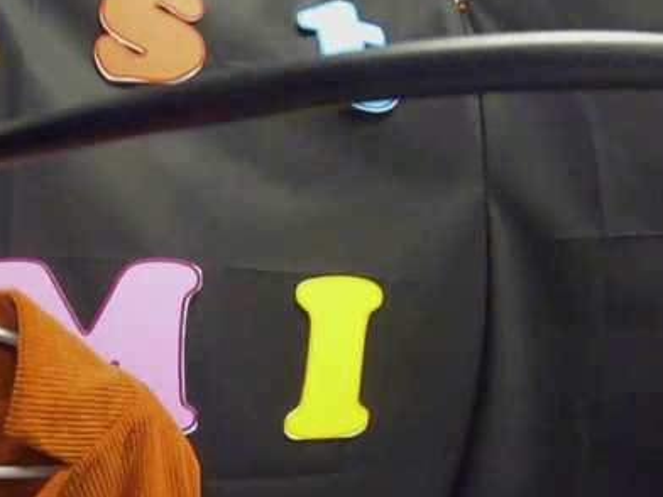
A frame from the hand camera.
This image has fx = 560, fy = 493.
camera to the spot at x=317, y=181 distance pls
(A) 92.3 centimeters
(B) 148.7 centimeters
A
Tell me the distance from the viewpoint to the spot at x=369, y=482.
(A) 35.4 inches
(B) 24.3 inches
A
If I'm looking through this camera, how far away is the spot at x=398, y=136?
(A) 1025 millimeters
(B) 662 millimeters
A
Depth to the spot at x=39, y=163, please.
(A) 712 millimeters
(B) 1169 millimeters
A
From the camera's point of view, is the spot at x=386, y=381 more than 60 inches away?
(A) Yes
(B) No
B
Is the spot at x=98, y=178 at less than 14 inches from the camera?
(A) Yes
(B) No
B
